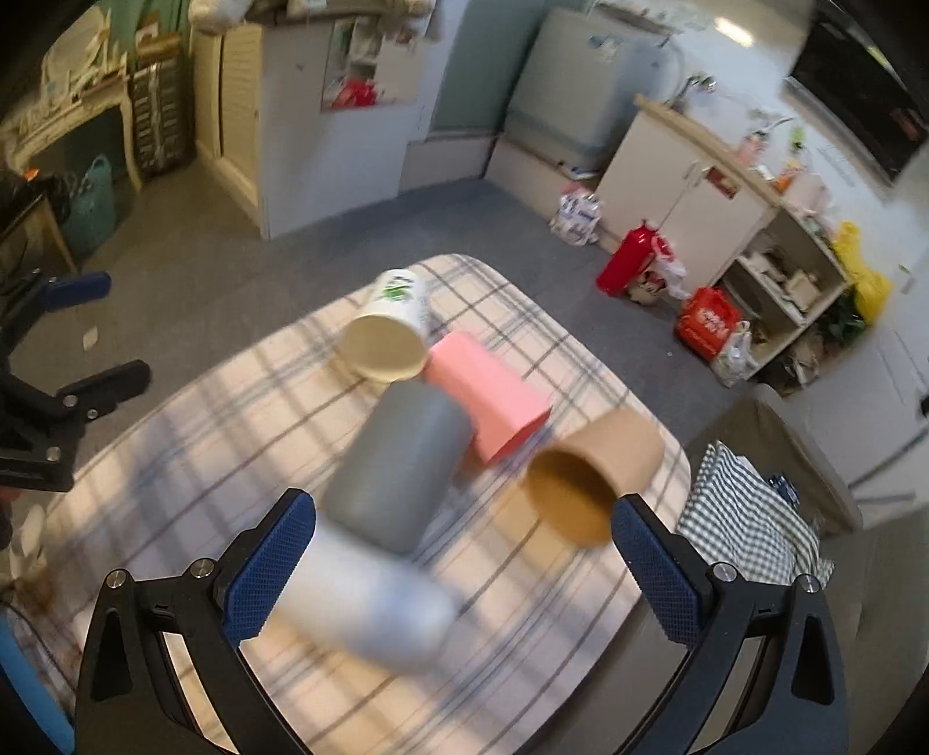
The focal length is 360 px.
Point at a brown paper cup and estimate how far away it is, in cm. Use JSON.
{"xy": [575, 481], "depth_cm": 29.1}
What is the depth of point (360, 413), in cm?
27.8
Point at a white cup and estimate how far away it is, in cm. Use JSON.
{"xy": [385, 347], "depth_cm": 27.1}
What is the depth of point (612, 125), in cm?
120.1
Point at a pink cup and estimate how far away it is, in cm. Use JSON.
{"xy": [508, 410], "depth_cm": 24.6}
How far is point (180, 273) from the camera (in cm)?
87.8
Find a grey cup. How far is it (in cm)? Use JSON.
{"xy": [385, 493], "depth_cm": 18.9}
